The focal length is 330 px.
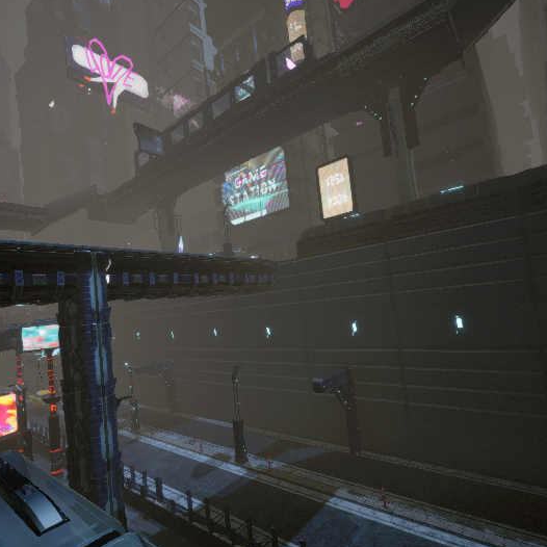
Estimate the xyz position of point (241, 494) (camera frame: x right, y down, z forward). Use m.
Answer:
(-1.59, 10.87, 15.87)

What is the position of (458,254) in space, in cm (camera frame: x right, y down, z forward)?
(900, -90, 1687)

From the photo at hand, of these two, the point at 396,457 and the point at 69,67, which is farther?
the point at 69,67

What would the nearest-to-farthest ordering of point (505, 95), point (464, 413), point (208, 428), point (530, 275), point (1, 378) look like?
point (530, 275)
point (464, 413)
point (208, 428)
point (1, 378)
point (505, 95)

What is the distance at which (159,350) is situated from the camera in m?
32.2

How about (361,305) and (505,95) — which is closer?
(361,305)

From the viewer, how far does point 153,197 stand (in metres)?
39.0

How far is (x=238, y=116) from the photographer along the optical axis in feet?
86.7

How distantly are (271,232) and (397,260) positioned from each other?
2046 cm

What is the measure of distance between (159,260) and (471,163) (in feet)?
78.6

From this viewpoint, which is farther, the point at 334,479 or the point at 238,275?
the point at 238,275

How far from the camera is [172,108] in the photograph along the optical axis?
57.1 metres

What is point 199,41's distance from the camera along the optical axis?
5565cm

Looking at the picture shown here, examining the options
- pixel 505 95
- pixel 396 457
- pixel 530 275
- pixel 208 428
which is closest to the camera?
pixel 530 275

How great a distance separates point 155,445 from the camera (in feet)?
74.9

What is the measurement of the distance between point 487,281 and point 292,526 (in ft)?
45.8

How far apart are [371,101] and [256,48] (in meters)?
21.2

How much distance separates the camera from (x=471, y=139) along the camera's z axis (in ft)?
88.3

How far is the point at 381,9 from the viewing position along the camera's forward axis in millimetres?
31799

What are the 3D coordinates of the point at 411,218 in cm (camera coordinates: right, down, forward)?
(744, -293, 1867)

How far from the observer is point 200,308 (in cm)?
2852

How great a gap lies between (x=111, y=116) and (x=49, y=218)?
156 feet

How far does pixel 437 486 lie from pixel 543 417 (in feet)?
18.0
